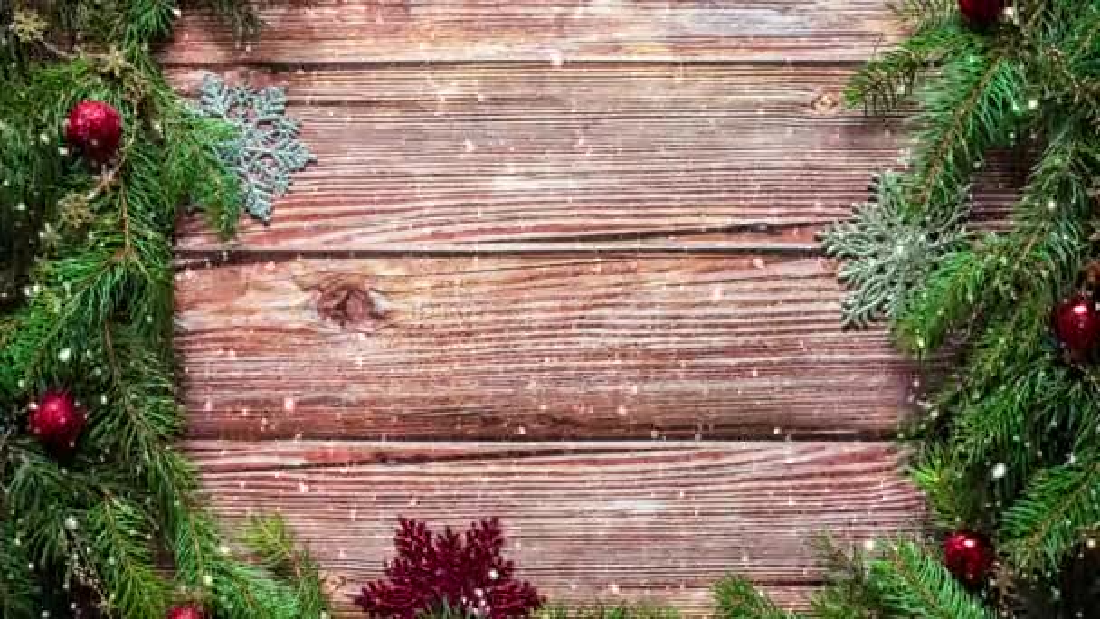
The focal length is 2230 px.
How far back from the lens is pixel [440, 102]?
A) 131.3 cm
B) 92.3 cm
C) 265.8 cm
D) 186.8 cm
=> A)
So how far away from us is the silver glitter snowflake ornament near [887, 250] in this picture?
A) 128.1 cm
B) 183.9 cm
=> A)
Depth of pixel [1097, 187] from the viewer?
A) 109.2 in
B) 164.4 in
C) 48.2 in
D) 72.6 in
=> C)
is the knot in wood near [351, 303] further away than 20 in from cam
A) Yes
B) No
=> A)
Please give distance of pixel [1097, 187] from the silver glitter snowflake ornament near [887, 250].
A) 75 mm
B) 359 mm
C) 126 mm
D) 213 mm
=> C)
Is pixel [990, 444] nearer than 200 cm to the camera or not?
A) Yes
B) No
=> A)
